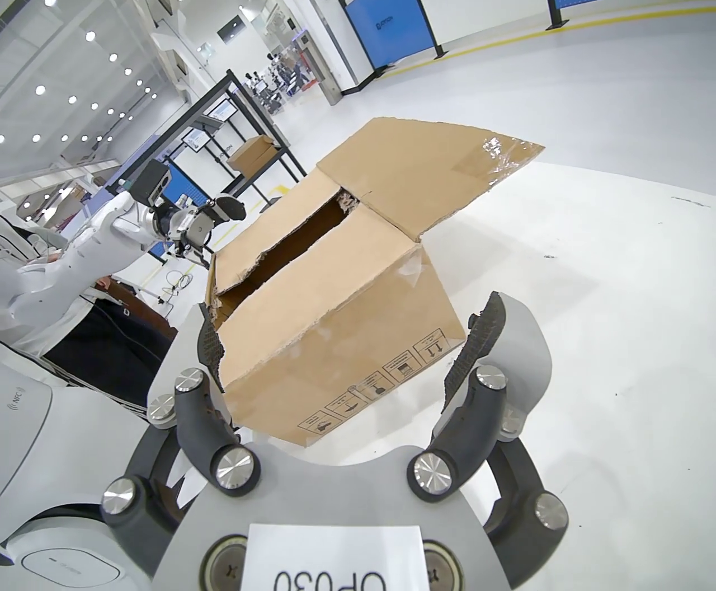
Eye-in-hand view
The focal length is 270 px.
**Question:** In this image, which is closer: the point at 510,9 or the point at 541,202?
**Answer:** point at 541,202

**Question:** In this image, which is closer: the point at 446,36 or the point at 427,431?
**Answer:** point at 427,431

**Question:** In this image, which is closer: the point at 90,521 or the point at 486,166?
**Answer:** point at 486,166

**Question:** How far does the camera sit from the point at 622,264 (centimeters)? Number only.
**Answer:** 24.3

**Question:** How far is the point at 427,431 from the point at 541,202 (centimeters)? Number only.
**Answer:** 32.3

